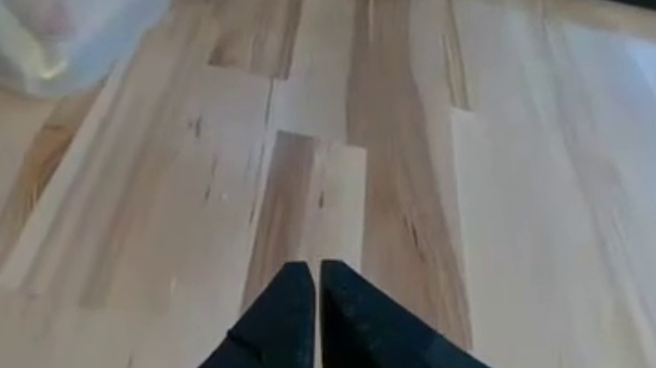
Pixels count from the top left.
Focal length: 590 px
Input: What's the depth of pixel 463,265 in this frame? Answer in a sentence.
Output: In camera coordinates, pixel 463,265 has a depth of 10.0 inches.
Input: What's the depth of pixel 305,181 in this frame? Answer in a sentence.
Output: In camera coordinates, pixel 305,181 has a depth of 10.5 inches.
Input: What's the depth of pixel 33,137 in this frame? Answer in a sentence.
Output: In camera coordinates, pixel 33,137 has a depth of 9.7 inches.
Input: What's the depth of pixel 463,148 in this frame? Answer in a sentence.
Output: In camera coordinates, pixel 463,148 has a depth of 12.1 inches.
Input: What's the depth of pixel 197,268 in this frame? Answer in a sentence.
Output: In camera coordinates, pixel 197,268 has a depth of 8.7 inches.
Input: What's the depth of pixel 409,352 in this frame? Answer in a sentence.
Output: In camera coordinates, pixel 409,352 has a depth of 2.8 inches.
